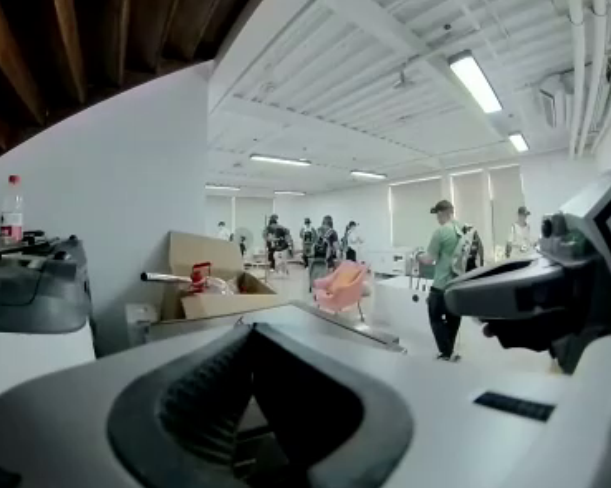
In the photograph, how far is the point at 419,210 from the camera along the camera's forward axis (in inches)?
222.05

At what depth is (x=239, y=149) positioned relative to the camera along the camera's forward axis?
4.132 meters

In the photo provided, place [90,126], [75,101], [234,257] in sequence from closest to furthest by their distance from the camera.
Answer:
[75,101], [90,126], [234,257]

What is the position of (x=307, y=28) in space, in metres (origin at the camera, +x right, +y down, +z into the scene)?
(0.090, -1.588, 1.463)

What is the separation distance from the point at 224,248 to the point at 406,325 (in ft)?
9.377

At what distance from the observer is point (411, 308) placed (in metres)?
3.417

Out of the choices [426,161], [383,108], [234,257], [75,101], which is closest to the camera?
[75,101]

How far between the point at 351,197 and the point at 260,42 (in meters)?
4.766

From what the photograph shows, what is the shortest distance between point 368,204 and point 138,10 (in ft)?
18.307

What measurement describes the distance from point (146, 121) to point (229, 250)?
1119 millimetres

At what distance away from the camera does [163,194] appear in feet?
4.879

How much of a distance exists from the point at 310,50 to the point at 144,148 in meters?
1.568

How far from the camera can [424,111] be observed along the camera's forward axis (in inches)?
118.34

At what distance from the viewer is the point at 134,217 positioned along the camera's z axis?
136.7 centimetres

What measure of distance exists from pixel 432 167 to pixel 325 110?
11.826 ft

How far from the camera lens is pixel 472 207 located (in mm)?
5220

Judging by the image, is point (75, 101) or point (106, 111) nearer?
point (75, 101)

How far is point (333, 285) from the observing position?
12.553 ft

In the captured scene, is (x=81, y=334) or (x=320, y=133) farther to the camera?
(x=320, y=133)

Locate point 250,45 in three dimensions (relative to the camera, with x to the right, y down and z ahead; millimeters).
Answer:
(-308, -1311, 1297)

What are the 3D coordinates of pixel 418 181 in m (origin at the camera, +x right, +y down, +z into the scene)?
(2.652, -1.387, 5.615)

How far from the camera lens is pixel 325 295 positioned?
12.391 ft

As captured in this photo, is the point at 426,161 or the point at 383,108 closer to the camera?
the point at 383,108
